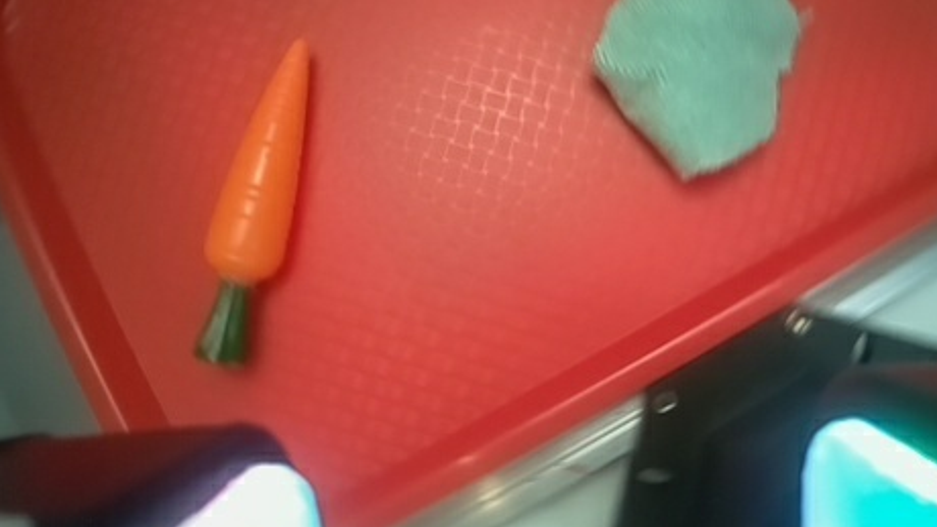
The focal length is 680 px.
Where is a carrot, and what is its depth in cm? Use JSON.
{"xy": [257, 202], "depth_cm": 24.9}
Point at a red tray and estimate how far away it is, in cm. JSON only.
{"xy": [502, 265], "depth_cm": 26.4}
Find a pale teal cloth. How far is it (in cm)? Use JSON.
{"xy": [695, 49], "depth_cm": 24.8}
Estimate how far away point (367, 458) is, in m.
0.26
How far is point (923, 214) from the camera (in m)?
0.26
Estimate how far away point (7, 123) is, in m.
0.26
